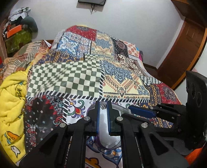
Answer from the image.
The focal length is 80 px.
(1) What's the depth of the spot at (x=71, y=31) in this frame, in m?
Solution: Approx. 0.425 meters.
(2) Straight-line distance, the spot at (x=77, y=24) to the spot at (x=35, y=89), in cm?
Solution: Approx. 127.6 centimeters.
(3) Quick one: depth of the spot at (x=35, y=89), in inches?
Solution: Approx. 6.6 inches.
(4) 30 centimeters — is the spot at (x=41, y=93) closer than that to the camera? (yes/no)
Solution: Yes.
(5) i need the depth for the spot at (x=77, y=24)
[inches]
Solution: Approx. 38.3 inches.
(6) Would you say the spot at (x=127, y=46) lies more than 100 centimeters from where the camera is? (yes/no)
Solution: No.
